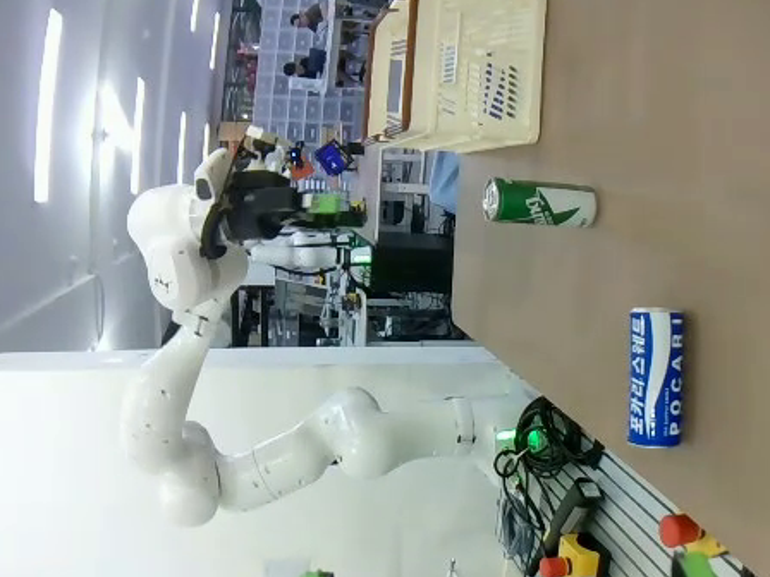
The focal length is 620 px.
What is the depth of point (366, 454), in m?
1.080
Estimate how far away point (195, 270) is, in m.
0.787
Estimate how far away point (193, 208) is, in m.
0.741
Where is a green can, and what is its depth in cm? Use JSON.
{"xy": [538, 203], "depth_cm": 71.9}
